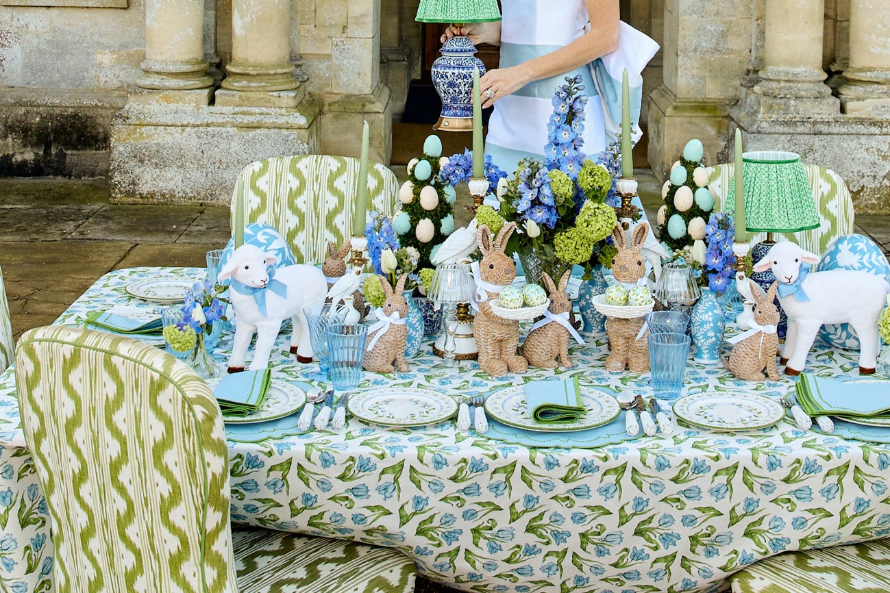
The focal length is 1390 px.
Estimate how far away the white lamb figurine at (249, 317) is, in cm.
313.5
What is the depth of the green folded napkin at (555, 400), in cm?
291.0
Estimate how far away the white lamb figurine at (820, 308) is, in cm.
313.1
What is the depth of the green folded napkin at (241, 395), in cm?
294.9
